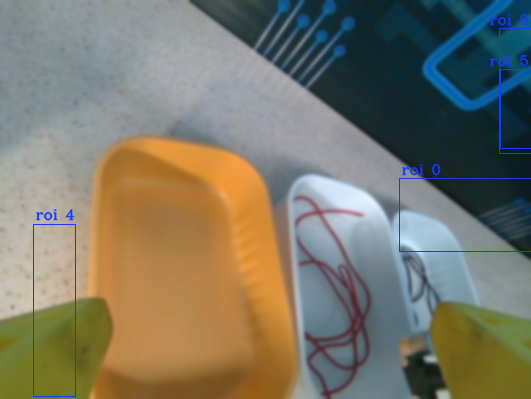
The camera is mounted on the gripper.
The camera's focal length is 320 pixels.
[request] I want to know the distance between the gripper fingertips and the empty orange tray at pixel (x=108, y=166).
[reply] about 229mm
